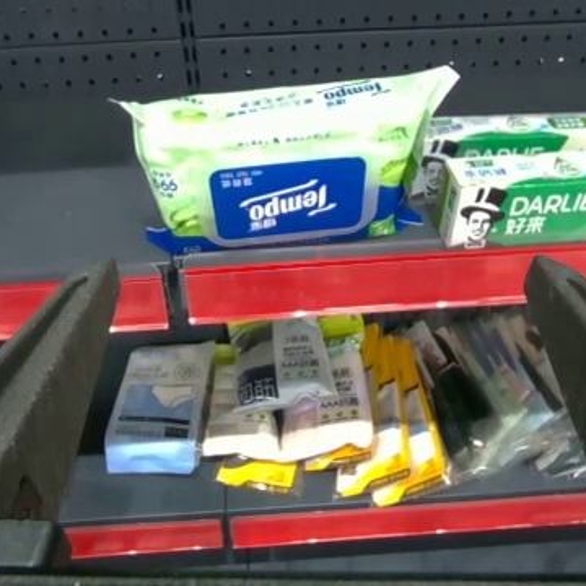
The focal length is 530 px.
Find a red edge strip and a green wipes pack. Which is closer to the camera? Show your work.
Red edge strip: at (560, 510), depth: about 87.8 cm
Green wipes pack: at (277, 163), depth: about 32.6 cm
Comparison: 32.6 < 87.8
Closer: green wipes pack
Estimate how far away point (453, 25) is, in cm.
54.9
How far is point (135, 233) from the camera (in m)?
0.405
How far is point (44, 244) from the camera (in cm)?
39.7
